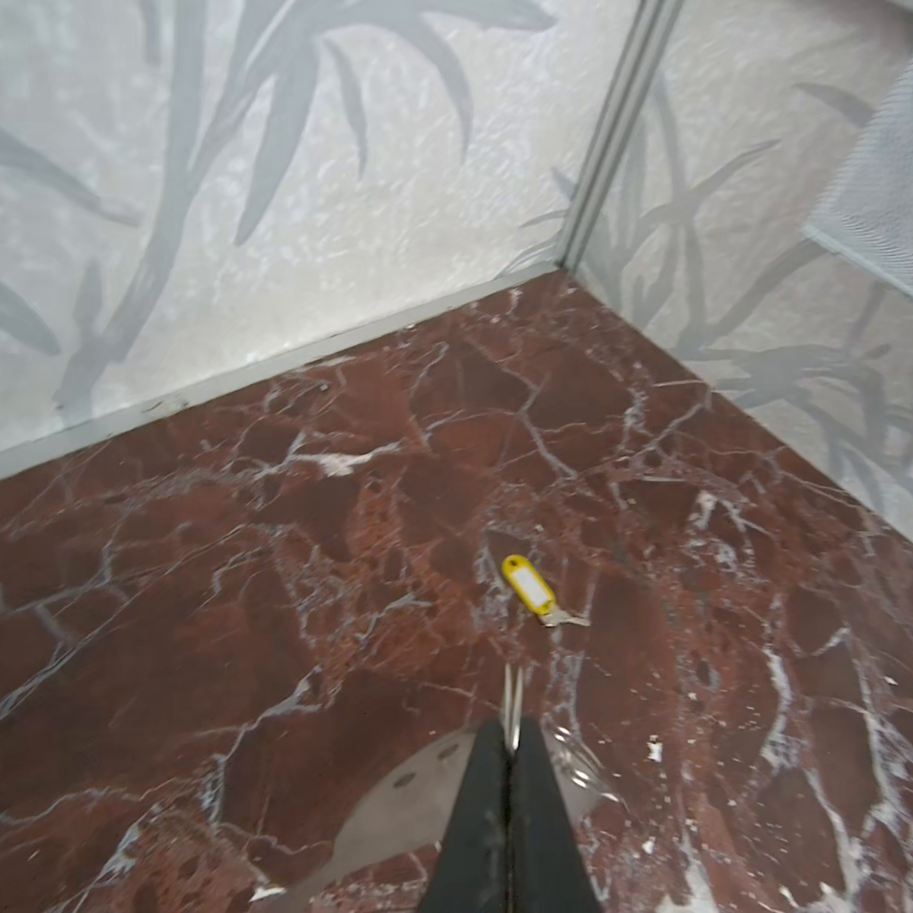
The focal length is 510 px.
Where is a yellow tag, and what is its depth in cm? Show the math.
Position in the image: (522, 575)
Edges: (507, 556), (549, 612)
Size in pixels = √((549 − 507)² + (612 − 556)²) = 70 px
Actual size ≈ 5.0 cm
Depth = focal length × actual size ÷ size in pixels = 510 × 5.0 ÷ 70 = 36.4 cm
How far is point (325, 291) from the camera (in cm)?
48.0
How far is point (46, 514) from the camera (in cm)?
31.2
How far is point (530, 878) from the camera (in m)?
0.061
